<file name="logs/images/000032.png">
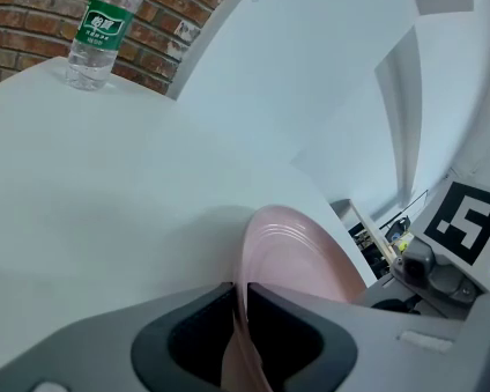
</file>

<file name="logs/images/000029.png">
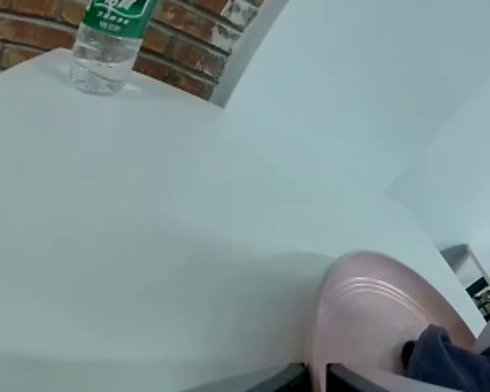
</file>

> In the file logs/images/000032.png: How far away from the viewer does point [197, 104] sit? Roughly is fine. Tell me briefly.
Somewhere near 37 cm.
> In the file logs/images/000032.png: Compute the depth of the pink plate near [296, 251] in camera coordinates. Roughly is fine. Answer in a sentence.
The camera is 22 cm from the pink plate near [296, 251].
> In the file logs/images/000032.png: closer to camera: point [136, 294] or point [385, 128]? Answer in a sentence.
Point [136, 294] is closer to the camera.
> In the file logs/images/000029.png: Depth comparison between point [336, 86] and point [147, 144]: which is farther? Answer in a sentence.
Point [336, 86] sits farther back.
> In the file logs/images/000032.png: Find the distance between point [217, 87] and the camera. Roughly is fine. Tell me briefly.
Estimated at 35 cm.
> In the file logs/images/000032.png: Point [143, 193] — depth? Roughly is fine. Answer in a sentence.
That's 14 cm.
